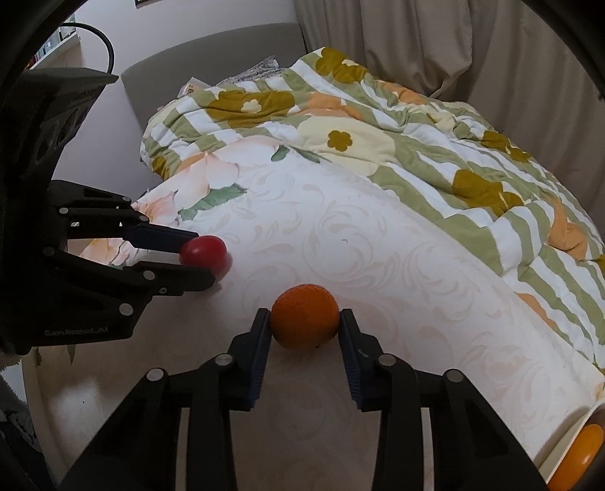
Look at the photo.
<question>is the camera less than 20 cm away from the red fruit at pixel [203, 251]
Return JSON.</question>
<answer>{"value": true}</answer>
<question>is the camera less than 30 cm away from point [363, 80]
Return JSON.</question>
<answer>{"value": false}</answer>
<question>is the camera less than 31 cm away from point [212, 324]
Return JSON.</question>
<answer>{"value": true}</answer>
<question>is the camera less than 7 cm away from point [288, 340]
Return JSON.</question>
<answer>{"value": false}</answer>
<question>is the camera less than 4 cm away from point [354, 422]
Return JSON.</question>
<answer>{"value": false}</answer>
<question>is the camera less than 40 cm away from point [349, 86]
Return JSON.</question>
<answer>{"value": false}</answer>
